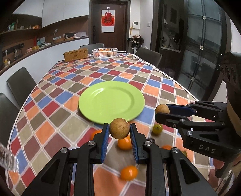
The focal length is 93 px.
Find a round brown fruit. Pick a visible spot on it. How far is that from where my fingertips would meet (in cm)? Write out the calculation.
Where the fingertips would meet: pixel (119, 126), depth: about 13.1 cm
Round brown fruit: pixel (119, 128), depth: about 10.6 cm
Forward = object depth - fingertip depth = 10.6 - 13.1 = -2.5 cm
Right of the fingertips: about 0.0 cm
Down from the fingertips: about -0.4 cm
Total distance = sqrt(forward^2 + right^2 + down^2) = sqrt((-2.5)^2 + 0.0^2 + (-0.4)^2) = 2.5 cm
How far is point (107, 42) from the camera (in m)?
2.001
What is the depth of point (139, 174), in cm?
14.7
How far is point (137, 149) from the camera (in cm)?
7.5
